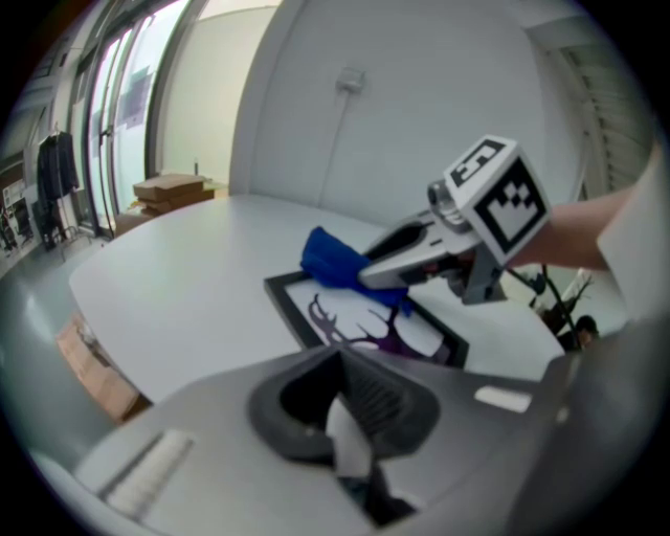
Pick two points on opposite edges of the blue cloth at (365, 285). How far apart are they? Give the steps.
Real size ≈ 14.9 cm
Endpoints: (306, 245), (408, 314)
Size in pixels = √((408 − 306)² + (314 − 245)²) = 123 px
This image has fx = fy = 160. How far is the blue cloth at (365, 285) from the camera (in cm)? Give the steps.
Distance from the camera = focal length × real size / size in pixels = 160 × 14.9 / 123 = 19.4 cm
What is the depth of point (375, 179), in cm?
53.5
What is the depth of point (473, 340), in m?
0.166
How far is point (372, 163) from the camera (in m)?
0.507
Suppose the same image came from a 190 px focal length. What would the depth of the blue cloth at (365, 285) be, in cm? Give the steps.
Distance from the camera = focal length × real size / size in pixels = 190 × 14.9 / 123 = 23.0 cm
